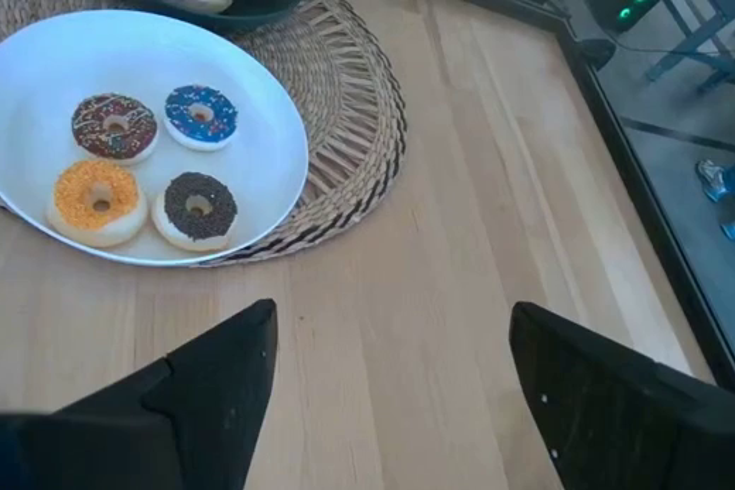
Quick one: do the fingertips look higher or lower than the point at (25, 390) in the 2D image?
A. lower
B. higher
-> B
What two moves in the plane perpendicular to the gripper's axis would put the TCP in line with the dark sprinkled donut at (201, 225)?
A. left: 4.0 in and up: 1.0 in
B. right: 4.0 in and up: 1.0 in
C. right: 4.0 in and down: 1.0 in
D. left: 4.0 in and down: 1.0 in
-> D
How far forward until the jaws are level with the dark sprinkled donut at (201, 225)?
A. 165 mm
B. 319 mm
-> A
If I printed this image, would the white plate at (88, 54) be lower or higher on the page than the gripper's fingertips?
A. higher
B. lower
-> A
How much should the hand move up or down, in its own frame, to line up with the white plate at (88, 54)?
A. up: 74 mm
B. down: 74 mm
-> A
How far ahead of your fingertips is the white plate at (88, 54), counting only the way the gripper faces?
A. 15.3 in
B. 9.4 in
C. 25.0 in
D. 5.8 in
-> B
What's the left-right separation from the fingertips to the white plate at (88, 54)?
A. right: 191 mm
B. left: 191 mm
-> B
